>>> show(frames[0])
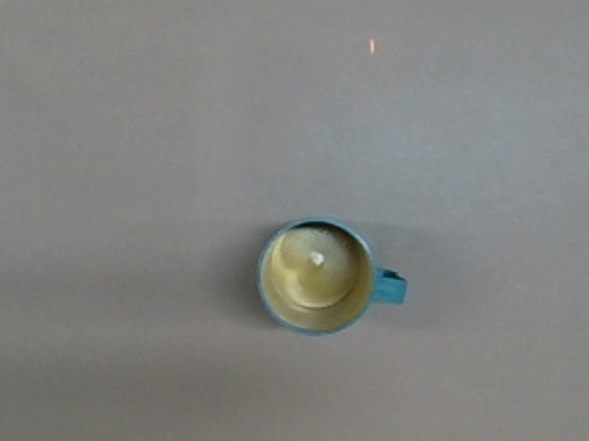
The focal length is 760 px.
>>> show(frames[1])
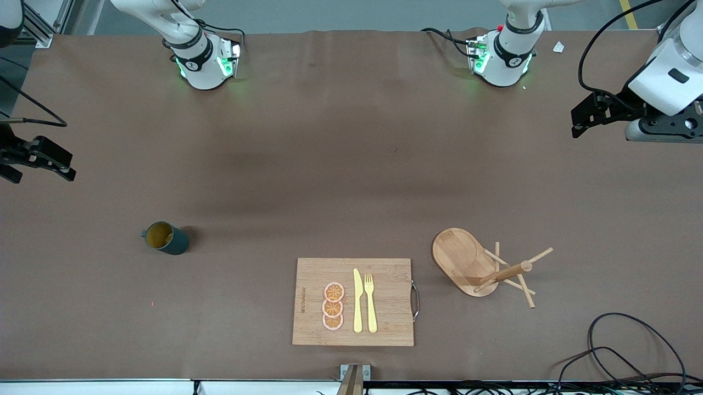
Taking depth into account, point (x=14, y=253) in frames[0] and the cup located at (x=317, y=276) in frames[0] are 9.7 in apart.
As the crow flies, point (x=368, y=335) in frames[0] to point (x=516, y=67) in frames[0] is 9.9 in.
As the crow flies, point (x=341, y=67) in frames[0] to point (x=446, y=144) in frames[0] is 4.2 in.
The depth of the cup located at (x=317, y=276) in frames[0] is 24.1 in.
